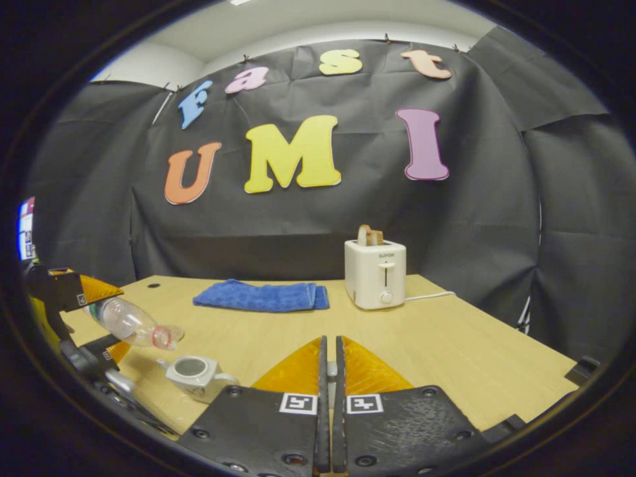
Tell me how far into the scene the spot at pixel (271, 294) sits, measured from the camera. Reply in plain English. By my estimate, the spot at pixel (271, 294) is 57.6 centimeters from the camera.
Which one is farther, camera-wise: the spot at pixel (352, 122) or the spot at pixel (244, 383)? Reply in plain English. Of the spot at pixel (352, 122) and the spot at pixel (244, 383), the one farther from the camera is the spot at pixel (352, 122).
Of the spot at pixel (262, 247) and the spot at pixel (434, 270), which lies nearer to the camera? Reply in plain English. Depth-wise, of the spot at pixel (262, 247) and the spot at pixel (434, 270), the nearer is the spot at pixel (434, 270).
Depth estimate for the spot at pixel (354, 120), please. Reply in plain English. In camera coordinates, the spot at pixel (354, 120) has a depth of 66.5 centimeters.
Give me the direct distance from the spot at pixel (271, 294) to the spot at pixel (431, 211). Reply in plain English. In the real scene, the spot at pixel (271, 294) and the spot at pixel (431, 211) are separated by 57.6 centimeters, point to point.
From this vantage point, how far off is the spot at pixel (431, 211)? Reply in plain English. Measured from the camera, the spot at pixel (431, 211) is 64.4 centimeters away.
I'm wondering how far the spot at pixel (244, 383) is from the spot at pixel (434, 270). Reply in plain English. The real-world distance between the spot at pixel (434, 270) and the spot at pixel (244, 383) is approximately 67.9 centimeters.
